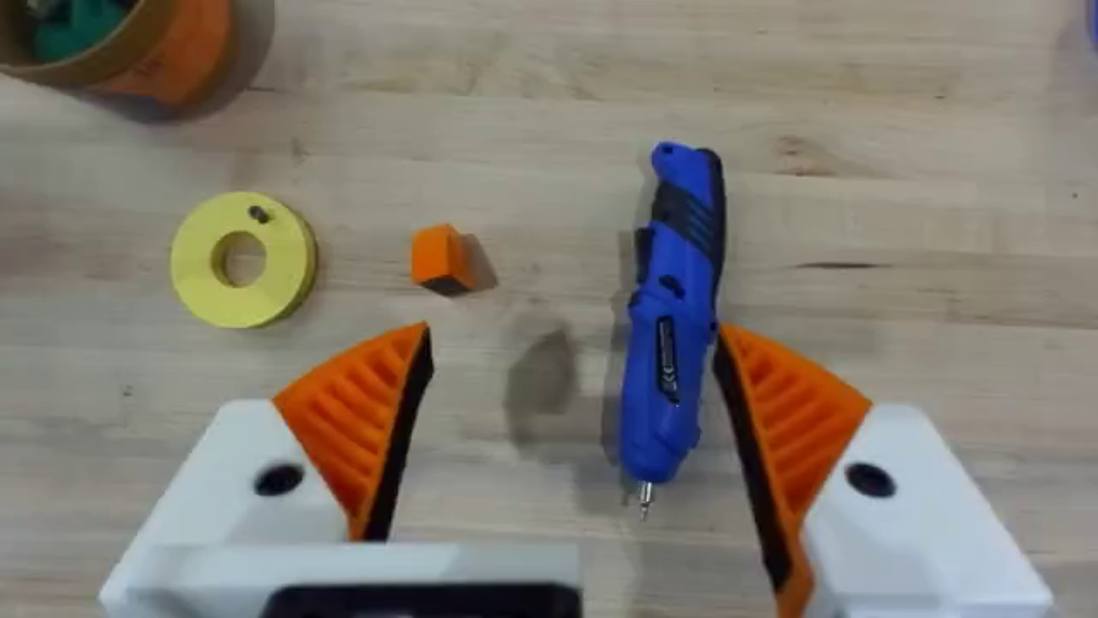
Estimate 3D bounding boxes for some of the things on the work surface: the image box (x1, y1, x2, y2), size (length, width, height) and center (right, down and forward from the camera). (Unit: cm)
- orange cube: [412, 225, 475, 295], [3.5, 2.5, 9.0], [-6.1, -2.8, 37.9] cm

